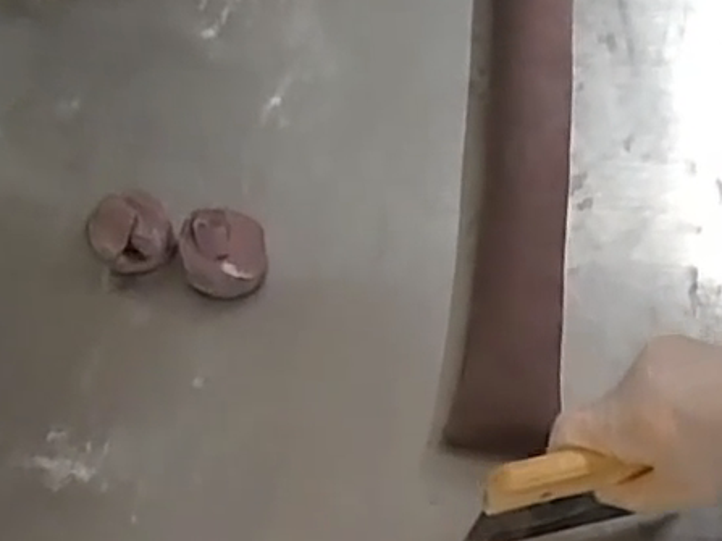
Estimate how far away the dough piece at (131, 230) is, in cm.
60.7
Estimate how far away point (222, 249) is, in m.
0.583
